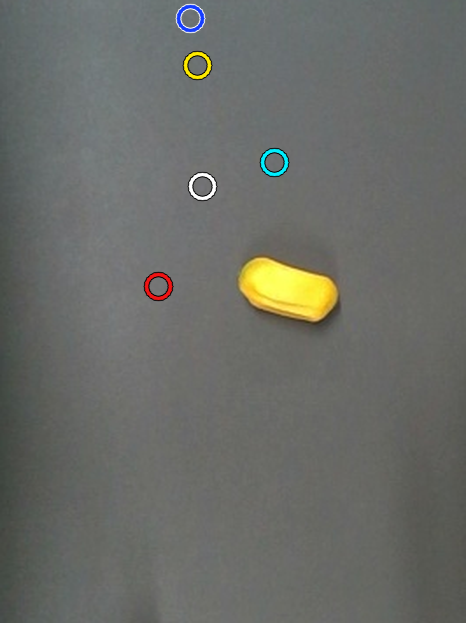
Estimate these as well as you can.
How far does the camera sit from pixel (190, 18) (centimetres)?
It's 61.9 cm away.
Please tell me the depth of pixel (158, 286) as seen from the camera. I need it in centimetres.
Pixel (158, 286) sits about 59.6 cm away.
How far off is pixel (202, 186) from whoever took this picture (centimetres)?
60.6 cm.
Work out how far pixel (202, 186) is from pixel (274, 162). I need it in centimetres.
Roughly 6.7 cm.
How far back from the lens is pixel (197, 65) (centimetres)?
Maybe 61.5 cm.
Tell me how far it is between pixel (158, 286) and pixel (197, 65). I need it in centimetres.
Roughly 19.5 cm in a straight line.
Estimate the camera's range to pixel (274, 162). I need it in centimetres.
That's 61.1 cm.
